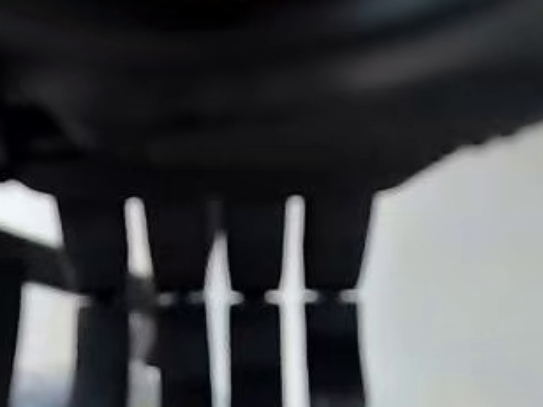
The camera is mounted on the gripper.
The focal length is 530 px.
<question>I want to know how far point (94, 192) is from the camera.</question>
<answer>around 7.5 centimeters</answer>
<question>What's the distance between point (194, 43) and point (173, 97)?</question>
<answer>around 0.6 centimeters</answer>
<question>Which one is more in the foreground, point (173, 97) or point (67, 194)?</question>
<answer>point (173, 97)</answer>
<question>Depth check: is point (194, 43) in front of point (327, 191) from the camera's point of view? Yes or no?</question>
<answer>yes</answer>
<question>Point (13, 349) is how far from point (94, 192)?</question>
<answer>around 2.8 centimeters</answer>
